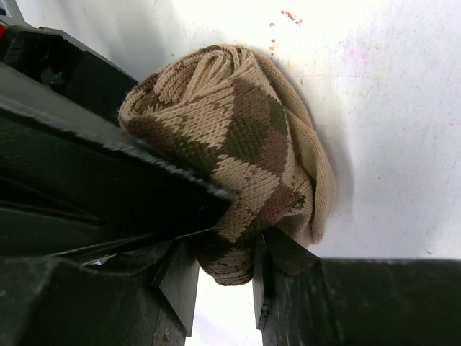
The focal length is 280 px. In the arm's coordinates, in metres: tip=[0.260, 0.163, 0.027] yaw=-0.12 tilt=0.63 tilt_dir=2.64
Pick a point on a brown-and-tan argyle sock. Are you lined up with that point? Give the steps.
Brown-and-tan argyle sock: pixel (238, 144)
Spot straight below the gripper: (245, 188)
Offset right in the picture ≈ 0.023 m, ignoring height (the point only appears left of the landing spot because of the viewpoint)
Offset up in the picture ≈ 0.058 m
Picture right, in the arm's axes = (cos(yaw), sin(yaw)) = (cos(-0.12), sin(-0.12)) = (0.993, -0.120)
Picture up, in the arm's axes = (-sin(yaw), cos(yaw)) = (0.120, 0.993)
Move = offset right × picture right + offset up × picture up = 0.023 × (0.993, -0.120) + 0.058 × (0.120, 0.993) = (0.030, 0.055) m
New position = tip + move = (0.260, 0.163) + (0.030, 0.055) = (0.290, 0.218) m
Length of the move = √(0.030² + 0.055²) = 0.063 m
Lined up (within 0.02 m)? 0.063 ≥ 0.02, so no
